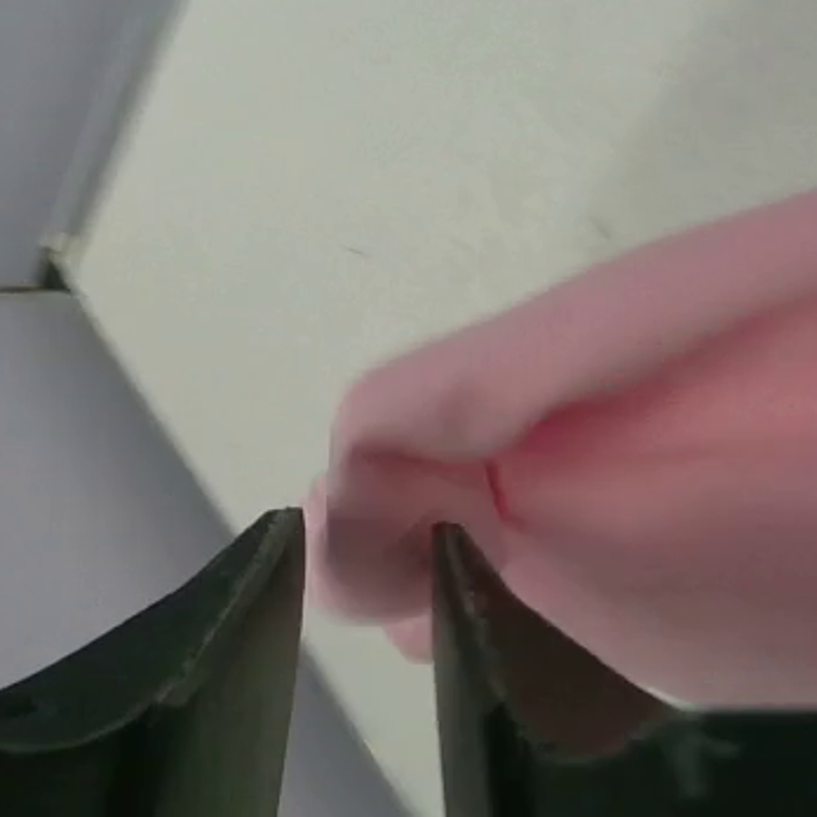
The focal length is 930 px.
how far is the hand from the pink cloth at column 813, row 454 at the finger tips
(a) 15 cm (b) 3 cm (c) 31 cm (d) 7 cm
a
